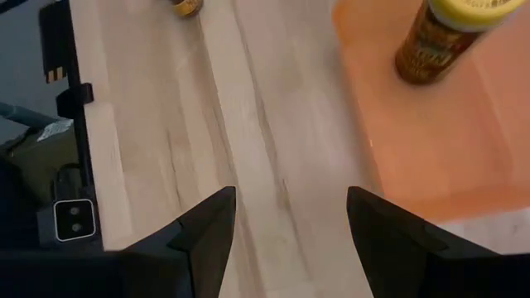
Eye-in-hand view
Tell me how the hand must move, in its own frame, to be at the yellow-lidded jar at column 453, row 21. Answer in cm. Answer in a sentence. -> Getting the fingertips onto the yellow-lidded jar at column 453, row 21 requires moving 9.8 centimetres to the right, 7.2 centimetres up and 7.6 centimetres forward.
